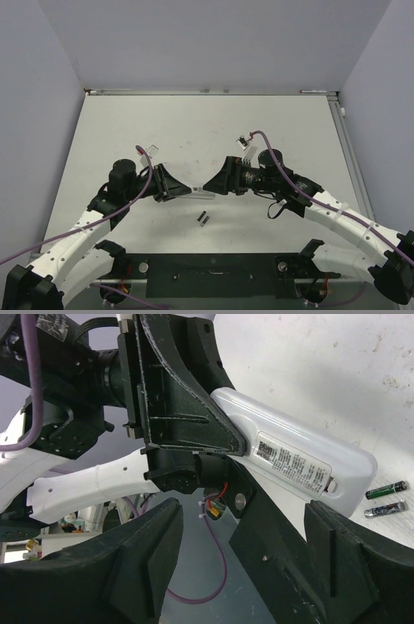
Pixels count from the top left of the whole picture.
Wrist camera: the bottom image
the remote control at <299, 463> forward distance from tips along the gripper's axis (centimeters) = 3.7
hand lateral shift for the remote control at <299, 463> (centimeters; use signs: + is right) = 3.6
